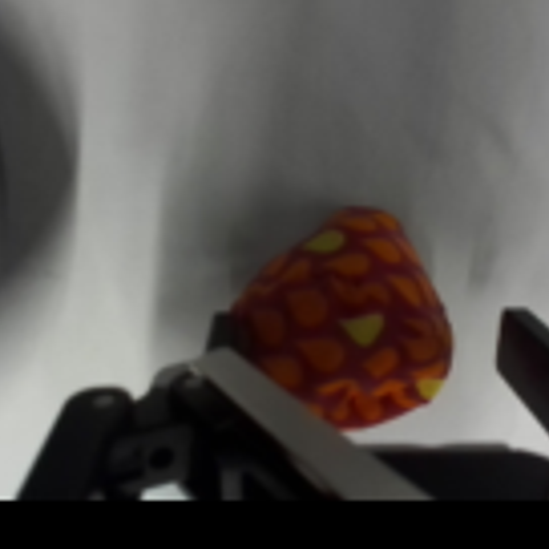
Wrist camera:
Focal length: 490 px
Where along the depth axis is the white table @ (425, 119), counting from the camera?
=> 6.3 inches.
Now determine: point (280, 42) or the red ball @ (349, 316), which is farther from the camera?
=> Point (280, 42).
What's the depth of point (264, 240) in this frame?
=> 6.7 inches.
